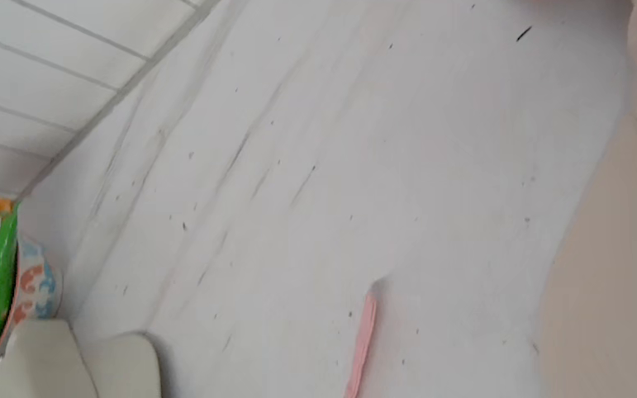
- I want to know how far pixel (103, 381) is from pixel (53, 201). In cm, please.
- ~22.4 centimetres
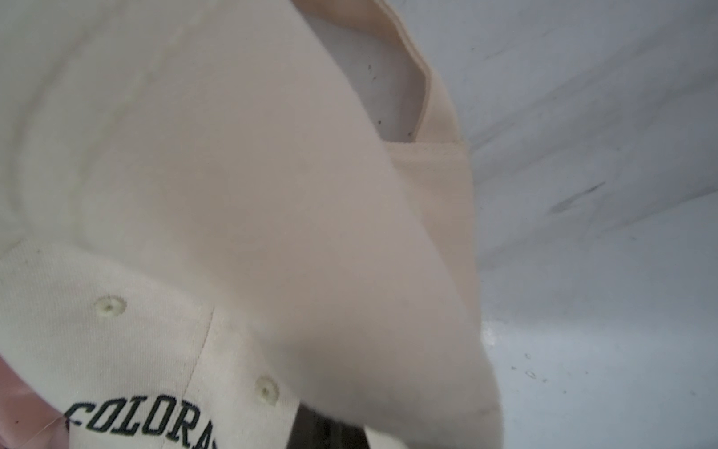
- I want to know how far pixel (487, 337) is from pixel (507, 220). In cm, please.
- ~4.2 centimetres
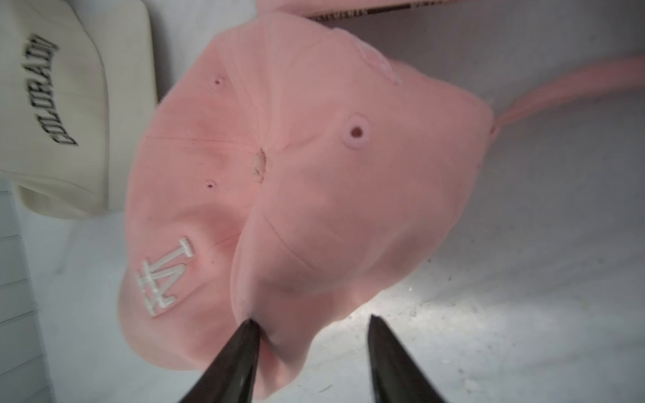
- I want to know how far pixel (557, 312) is from pixel (110, 362). In cm, please.
- ~44.0 centimetres
